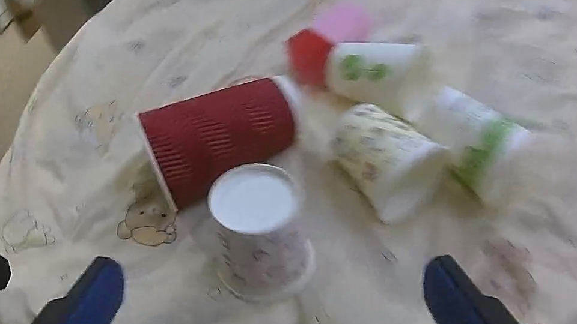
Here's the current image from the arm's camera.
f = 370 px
[request] In a swap of the green-print cup at (x=375, y=71) and the red ribbed cup at (x=222, y=134), is the red ribbed cup at (x=222, y=134)'s trip across the image toward the right or left?
[reply] Right.
[request] To widen the gap between the red ribbed cup at (x=222, y=134) and the green-print cup at (x=375, y=71), which way in the picture should the red ribbed cup at (x=222, y=134) be slid, left or right?
[reply] Left.
